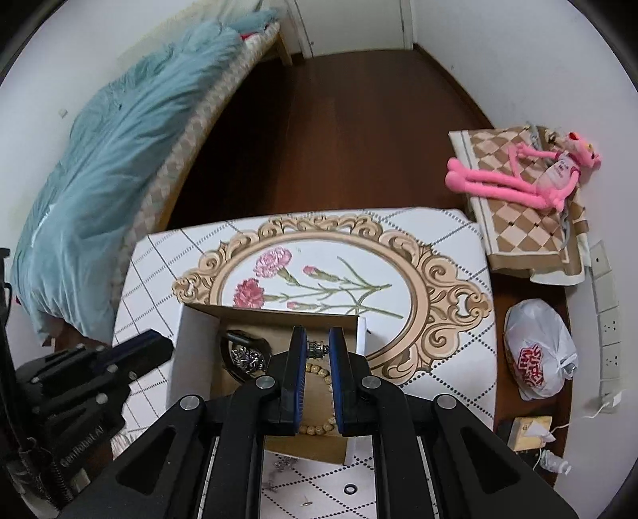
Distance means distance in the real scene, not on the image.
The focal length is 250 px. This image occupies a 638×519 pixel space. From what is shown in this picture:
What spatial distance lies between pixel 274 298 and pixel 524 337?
0.608 m

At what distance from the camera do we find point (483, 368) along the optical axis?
196mm

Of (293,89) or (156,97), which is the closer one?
(156,97)

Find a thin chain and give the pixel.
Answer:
(284,462)

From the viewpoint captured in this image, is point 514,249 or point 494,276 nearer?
point 514,249

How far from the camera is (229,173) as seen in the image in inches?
40.97

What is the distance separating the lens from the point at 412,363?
0.718ft

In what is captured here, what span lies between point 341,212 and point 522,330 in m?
0.570

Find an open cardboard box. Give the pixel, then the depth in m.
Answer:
(199, 351), 0.238 m

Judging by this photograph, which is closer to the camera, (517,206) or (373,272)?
(373,272)

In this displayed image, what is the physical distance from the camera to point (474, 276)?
232 mm

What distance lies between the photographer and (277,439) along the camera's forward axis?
180mm

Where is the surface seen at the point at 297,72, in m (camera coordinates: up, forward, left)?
(1.491, 1.391, 0.150)

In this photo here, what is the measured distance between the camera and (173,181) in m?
0.493

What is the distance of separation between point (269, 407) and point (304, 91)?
1.636 m

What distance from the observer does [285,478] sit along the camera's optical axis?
196 mm

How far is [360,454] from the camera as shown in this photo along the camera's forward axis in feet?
0.637

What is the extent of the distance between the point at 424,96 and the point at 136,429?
1683 millimetres

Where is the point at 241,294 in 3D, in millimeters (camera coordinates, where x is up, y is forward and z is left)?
(-28, 288, 91)
